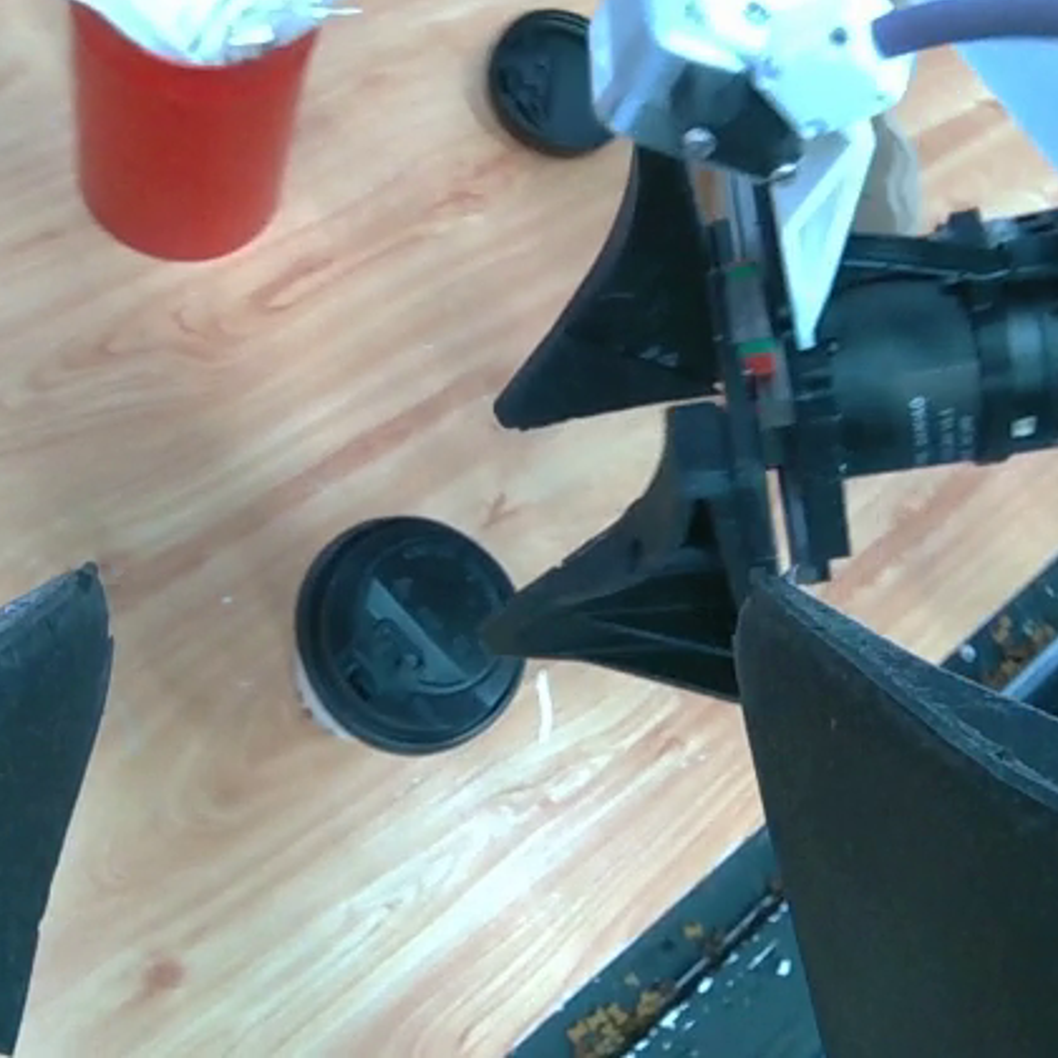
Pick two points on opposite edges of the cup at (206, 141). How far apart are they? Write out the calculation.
Actual span ≈ 9.5 cm
Edges: (77, 126), (288, 151)
Span in the image = √((288 - 77)² + (151 - 126)²) = 212 px
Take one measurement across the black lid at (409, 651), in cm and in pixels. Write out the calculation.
Actual span ≈ 8.6 cm
Edges: (392, 520), (423, 753)
Span in the image = √((423 - 392)² + (753 - 520)²) = 235 px
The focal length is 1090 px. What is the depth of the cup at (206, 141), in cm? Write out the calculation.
Distance from the camera = focal length × actual span / span in the image = 1090 × 9.5 / 212 = 48.8 cm
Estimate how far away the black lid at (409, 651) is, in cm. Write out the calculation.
Distance from the camera = focal length × actual span / span in the image = 1090 × 8.6 / 235 = 39.9 cm
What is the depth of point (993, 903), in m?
0.08
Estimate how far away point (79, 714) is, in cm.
13.5
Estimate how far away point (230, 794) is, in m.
0.48
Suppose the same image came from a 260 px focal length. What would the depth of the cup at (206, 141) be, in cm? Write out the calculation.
Distance from the camera = focal length × actual span / span in the image = 260 × 9.5 / 212 = 11.7 cm
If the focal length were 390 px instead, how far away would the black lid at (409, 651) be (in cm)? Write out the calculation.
Distance from the camera = focal length × actual span / span in the image = 390 × 8.6 / 235 = 14.3 cm
